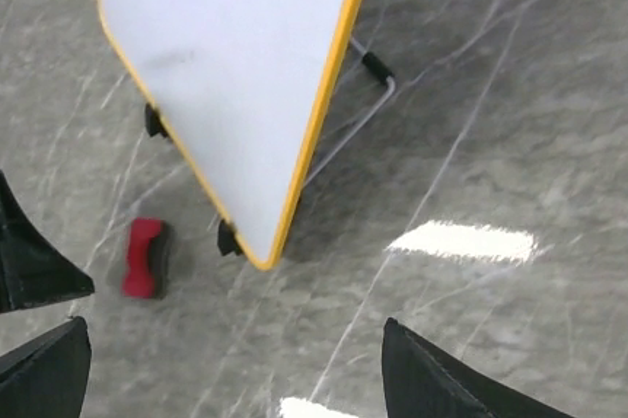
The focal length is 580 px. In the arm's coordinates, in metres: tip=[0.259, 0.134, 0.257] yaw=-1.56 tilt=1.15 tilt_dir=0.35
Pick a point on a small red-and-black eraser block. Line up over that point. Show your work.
Small red-and-black eraser block: pixel (149, 236)
Spot straight below the gripper: (501, 347)
Offset right in the image ≈ -0.279 m
Offset up in the image ≈ 0.100 m
Image right, in the arm's axes = (cos(yaw), sin(yaw)) = (cos(-1.56), sin(-1.56)) = (0.011, -1.000)
Image up, in the arm's axes = (-sin(yaw), cos(yaw)) = (1.000, 0.011)
Move = offset right × image right + offset up × image up = -0.279 × (0.011, -1.000) + 0.100 × (1.000, 0.011) = (0.097, 0.280) m
Target = tip + move = (0.259, 0.134) + (0.097, 0.280) = (0.356, 0.414) m
Distance to move = √(0.097² + 0.280²) = 0.296 m
Already lined up (within 0.02 m)? 0.296 ≥ 0.02, so no
